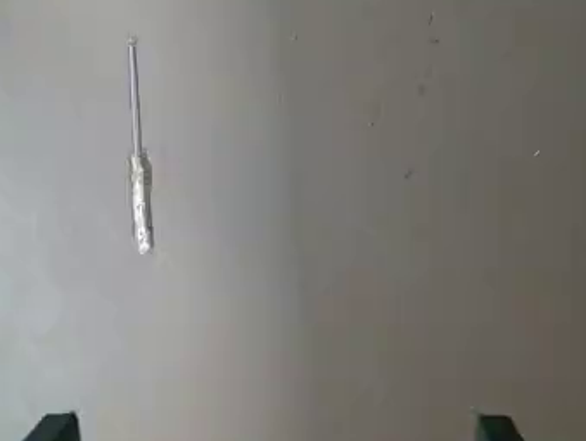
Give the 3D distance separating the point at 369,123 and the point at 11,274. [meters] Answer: 0.369
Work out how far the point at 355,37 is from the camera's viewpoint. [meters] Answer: 0.573
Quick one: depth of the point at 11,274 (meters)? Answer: 0.653
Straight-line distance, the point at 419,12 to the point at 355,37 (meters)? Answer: 0.058
